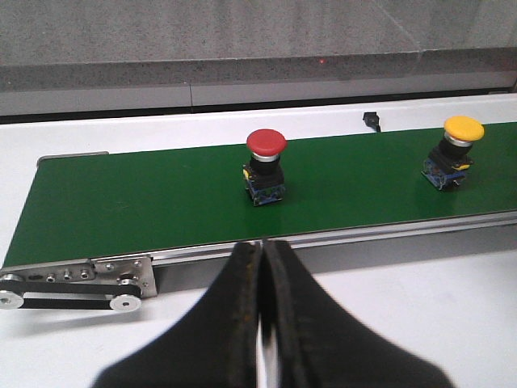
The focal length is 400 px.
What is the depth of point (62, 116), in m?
0.635
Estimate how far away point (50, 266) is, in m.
0.351
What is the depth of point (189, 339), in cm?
6.7
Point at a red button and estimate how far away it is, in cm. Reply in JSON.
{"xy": [264, 141], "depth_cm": 37.1}
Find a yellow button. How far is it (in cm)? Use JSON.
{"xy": [464, 128], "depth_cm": 39.4}
